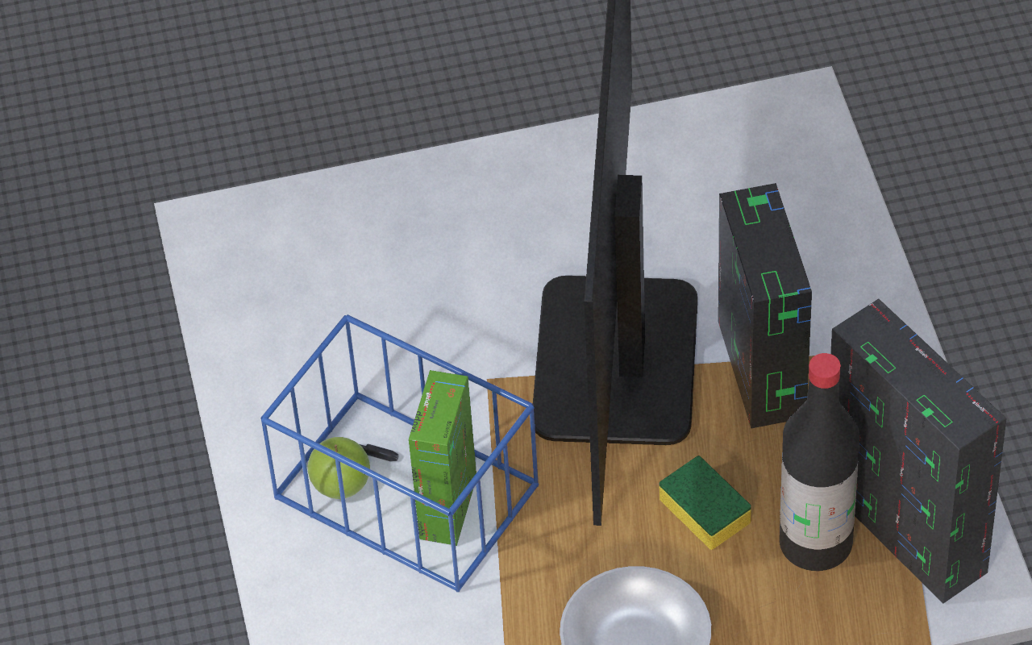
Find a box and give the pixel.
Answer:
[920,450]

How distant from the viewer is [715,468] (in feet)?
11.87

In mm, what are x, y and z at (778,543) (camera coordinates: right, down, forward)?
(271, 228, 3557)

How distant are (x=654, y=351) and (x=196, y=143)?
1.29 m

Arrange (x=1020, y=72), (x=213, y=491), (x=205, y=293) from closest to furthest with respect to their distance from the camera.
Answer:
(x=205, y=293), (x=213, y=491), (x=1020, y=72)

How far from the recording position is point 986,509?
134.62 inches

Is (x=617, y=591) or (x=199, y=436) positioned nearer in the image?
(x=617, y=591)

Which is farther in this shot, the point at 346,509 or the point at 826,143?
the point at 826,143

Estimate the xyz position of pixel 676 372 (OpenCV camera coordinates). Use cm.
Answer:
(17.1, 5.3, 368.5)

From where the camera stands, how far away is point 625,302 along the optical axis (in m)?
3.58

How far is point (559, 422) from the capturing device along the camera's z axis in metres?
3.65

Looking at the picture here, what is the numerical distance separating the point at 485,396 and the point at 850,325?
478mm

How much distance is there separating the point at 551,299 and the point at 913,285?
395 mm

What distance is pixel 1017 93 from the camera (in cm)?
480.8

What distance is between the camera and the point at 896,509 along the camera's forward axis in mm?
3477

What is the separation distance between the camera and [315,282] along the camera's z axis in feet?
12.45

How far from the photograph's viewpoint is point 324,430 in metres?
3.66

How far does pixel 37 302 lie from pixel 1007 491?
52.08 inches
